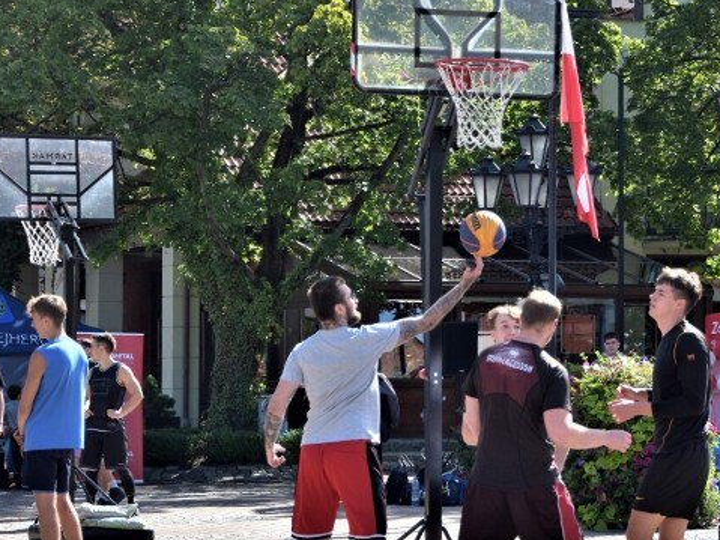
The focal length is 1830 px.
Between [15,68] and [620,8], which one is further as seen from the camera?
[620,8]

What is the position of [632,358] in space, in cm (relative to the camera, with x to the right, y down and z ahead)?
(256, 83, 1706)

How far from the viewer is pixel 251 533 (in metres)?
16.6

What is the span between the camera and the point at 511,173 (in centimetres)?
2332

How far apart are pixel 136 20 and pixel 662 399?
2094cm

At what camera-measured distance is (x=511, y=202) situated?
114 ft

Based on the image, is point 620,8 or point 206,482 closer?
point 206,482

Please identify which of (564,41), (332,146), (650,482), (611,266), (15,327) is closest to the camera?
(650,482)

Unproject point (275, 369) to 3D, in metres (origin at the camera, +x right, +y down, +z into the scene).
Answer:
(-1.74, 2.06, 38.01)

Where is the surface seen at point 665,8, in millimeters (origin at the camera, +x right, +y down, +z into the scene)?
(5523, -4739, 32994)

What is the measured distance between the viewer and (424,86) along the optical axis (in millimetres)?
10899

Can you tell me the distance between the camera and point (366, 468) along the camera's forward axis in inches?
344

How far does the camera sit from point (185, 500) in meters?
22.0

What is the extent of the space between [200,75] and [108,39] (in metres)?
1.94

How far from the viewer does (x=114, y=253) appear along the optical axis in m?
31.6

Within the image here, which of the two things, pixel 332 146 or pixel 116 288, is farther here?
pixel 116 288

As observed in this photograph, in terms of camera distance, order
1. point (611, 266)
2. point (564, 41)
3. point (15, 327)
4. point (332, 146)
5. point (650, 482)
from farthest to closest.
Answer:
point (611, 266) → point (332, 146) → point (15, 327) → point (564, 41) → point (650, 482)

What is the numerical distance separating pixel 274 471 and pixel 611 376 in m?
10.7

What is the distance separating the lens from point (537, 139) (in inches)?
909

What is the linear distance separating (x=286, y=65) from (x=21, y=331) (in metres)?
7.06

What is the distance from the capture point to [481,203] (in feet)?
78.8

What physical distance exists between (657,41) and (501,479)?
80.9 feet

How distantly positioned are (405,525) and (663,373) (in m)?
8.61
